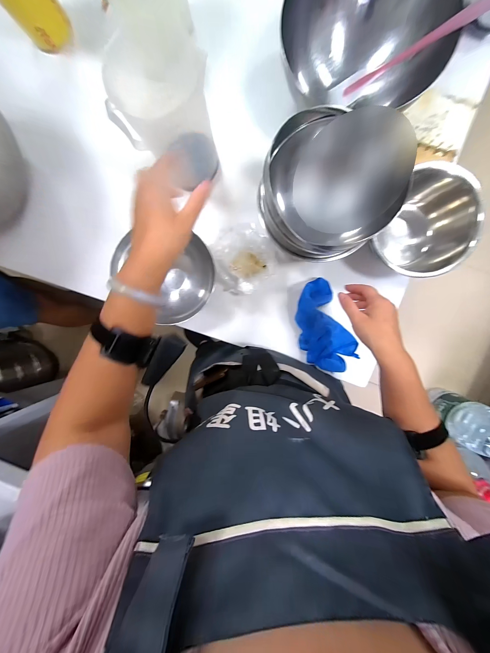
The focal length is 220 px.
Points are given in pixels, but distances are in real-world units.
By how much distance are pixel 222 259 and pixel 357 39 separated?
46.0 cm

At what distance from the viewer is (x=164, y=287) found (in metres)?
0.511

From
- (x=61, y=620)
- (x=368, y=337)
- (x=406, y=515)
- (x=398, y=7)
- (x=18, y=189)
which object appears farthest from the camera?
(x=18, y=189)

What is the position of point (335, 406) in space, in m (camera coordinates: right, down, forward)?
(0.107, 0.095, 0.261)

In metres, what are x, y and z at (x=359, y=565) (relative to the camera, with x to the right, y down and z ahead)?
(0.073, 0.153, 0.141)

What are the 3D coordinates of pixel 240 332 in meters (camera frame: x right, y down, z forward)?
(-0.011, 0.013, 0.525)

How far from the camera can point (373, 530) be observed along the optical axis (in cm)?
15.6

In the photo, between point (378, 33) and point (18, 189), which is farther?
point (18, 189)

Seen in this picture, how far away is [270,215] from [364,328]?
0.780ft

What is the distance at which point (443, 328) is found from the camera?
5.192 ft

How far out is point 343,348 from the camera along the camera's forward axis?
0.509 meters

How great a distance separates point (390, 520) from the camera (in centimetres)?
17.0

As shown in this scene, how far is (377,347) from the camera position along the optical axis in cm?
32.5

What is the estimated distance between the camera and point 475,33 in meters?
0.460

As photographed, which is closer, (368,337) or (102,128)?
(368,337)

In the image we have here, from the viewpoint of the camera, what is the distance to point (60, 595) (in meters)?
0.138

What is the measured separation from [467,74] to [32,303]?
4.785 ft

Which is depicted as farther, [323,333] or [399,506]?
[323,333]

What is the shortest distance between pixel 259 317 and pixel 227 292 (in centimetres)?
9.4

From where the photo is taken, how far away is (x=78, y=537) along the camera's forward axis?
16.4cm

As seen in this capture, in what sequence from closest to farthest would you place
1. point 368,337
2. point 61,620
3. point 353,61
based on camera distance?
point 61,620 < point 368,337 < point 353,61

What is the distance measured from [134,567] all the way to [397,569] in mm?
170

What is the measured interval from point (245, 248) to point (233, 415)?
33.3cm
